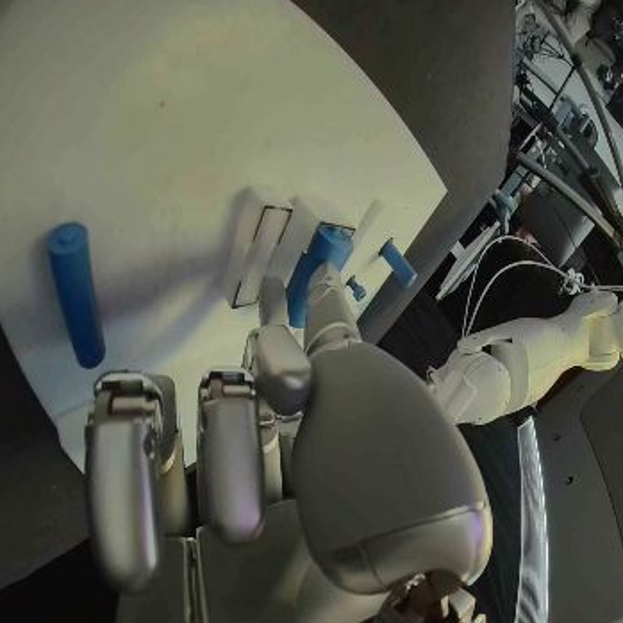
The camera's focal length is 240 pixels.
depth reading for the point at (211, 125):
0.078 m
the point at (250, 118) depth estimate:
0.086 m
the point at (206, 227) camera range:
0.105 m
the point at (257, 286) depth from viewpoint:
0.139 m
